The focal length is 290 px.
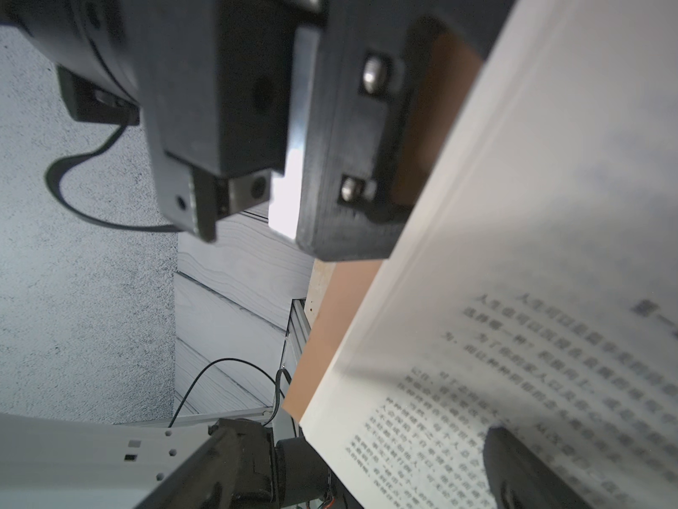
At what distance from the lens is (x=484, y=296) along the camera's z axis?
0.254 ft

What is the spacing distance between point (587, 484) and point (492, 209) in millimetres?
77

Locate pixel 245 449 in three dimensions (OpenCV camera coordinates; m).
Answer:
(-0.090, 0.179, 0.283)

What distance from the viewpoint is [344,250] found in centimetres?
7.8

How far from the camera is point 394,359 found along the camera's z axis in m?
0.102

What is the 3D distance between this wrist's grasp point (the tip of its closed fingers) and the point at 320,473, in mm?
254

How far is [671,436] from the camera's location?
0.196ft

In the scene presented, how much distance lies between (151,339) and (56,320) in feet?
0.415

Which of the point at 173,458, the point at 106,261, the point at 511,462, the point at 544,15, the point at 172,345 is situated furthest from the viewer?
the point at 172,345

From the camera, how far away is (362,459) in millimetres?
120

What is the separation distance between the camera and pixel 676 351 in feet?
0.184

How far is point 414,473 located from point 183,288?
0.495 m

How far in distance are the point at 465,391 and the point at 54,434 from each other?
0.297 m

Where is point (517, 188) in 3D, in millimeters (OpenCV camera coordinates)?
(39, -13, 59)

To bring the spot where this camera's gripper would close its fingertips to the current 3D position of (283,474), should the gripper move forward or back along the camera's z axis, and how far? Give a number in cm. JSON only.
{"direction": "forward", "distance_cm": 19.1}

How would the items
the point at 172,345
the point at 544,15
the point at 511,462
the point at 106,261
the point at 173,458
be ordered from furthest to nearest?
1. the point at 172,345
2. the point at 106,261
3. the point at 173,458
4. the point at 511,462
5. the point at 544,15

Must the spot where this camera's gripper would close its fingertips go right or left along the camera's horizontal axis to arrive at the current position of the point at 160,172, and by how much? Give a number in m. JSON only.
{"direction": "left", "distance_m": 0.046}

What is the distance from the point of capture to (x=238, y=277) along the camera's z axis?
1.620ft

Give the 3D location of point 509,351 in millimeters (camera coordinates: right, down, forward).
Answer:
(49, 26, 77)

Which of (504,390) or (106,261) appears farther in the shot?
(106,261)

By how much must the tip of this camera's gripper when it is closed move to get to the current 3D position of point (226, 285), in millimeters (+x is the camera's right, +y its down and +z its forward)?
(-196, -4, 405)

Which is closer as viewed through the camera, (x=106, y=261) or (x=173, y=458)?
(x=173, y=458)

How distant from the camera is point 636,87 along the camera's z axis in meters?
0.044

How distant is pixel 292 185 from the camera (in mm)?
67

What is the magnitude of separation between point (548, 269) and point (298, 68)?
6.9 centimetres
